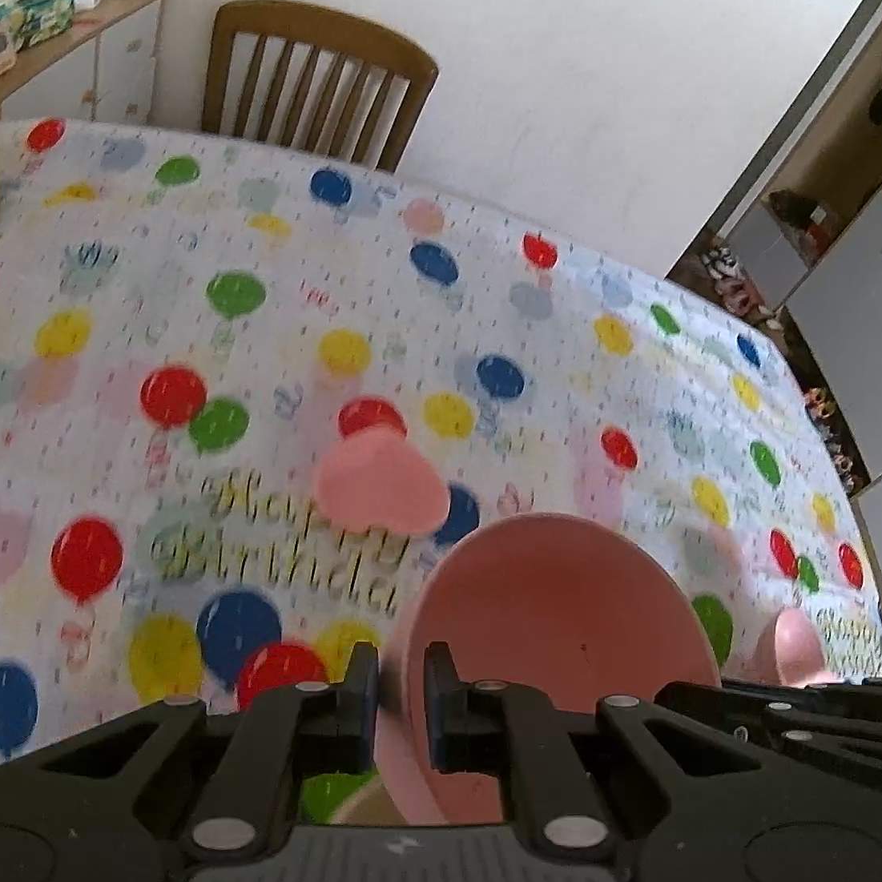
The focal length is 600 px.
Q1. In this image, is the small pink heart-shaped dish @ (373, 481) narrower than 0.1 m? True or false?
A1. True

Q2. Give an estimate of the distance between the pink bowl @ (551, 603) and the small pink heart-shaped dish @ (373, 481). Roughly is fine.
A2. 0.17 m

